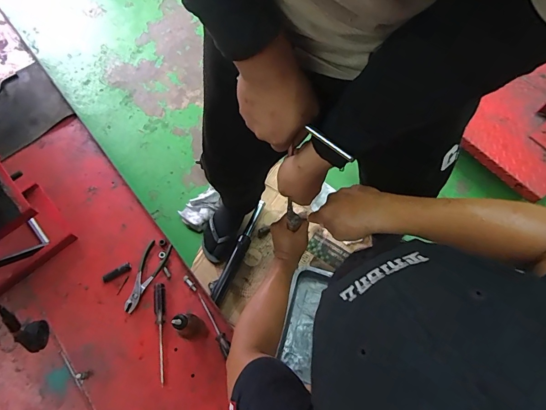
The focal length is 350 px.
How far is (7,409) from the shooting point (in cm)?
80.7

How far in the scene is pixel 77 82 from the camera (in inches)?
55.14

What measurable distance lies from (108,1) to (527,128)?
1821mm

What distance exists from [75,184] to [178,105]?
1.714 ft

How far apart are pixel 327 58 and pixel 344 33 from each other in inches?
4.27

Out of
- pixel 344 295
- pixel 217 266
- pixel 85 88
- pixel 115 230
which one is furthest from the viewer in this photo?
pixel 85 88

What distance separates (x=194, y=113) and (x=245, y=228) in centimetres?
53.6

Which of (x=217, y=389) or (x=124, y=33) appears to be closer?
(x=217, y=389)

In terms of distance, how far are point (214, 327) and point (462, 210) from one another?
639 millimetres

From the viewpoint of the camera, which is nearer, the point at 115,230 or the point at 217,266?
the point at 115,230

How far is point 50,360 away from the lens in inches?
33.43

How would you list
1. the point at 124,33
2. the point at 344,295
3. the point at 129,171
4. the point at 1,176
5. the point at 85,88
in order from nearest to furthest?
the point at 344,295, the point at 1,176, the point at 129,171, the point at 85,88, the point at 124,33

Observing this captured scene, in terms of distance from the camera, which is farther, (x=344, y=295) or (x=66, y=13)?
(x=66, y=13)

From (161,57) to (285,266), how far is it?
45.40 inches

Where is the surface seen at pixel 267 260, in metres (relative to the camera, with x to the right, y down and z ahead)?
(-0.019, 0.176, 1.110)

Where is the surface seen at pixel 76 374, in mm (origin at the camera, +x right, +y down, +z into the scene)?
(-480, 413, 832)

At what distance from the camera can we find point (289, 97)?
407 millimetres

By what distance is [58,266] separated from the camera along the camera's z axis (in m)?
0.942

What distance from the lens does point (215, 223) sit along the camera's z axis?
43.86 inches

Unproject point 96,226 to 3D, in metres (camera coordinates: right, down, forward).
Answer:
(-0.510, 0.062, 0.985)

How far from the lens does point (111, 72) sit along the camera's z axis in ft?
4.704

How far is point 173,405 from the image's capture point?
82.3cm

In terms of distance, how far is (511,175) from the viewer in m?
1.075
